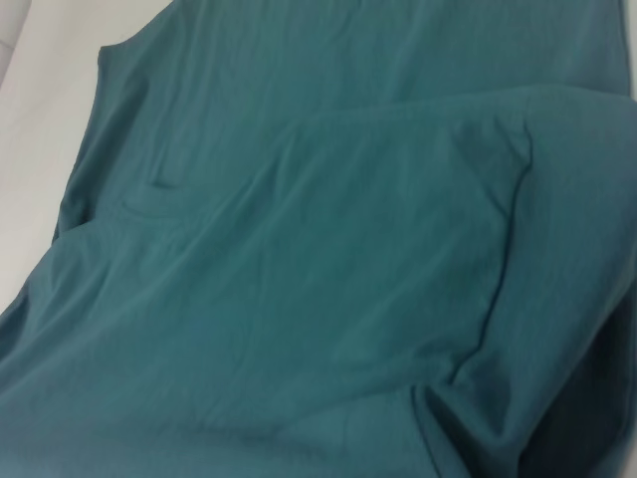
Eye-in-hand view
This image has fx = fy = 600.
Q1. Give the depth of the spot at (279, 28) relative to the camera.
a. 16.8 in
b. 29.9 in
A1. a

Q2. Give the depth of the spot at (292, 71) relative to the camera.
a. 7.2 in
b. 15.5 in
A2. b

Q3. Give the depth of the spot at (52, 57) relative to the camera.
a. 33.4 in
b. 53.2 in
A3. a

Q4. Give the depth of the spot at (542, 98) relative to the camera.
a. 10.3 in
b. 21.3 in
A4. a

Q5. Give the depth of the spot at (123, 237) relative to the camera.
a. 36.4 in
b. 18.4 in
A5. b

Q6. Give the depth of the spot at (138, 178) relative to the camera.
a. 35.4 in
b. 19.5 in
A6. b

